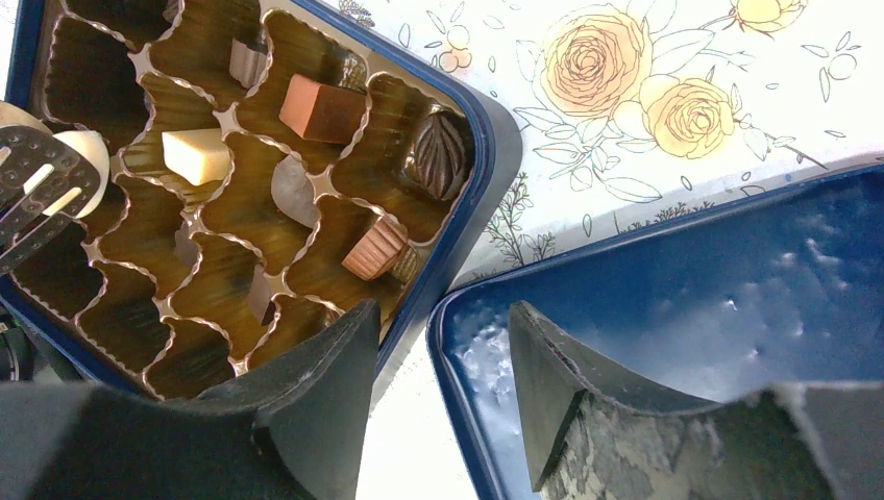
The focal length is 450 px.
[request] Tapping the brown moulded insert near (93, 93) on its left edge sends it which way, toward the centre or away from the centre of the image?
1) away from the centre
2) toward the centre
[reply] 2
[request] Is the gripper's horizontal pixel coordinate larger or smaller than the brown moulded insert's, when x is measured from the left edge of the camera image?
1) larger
2) smaller
[reply] 1
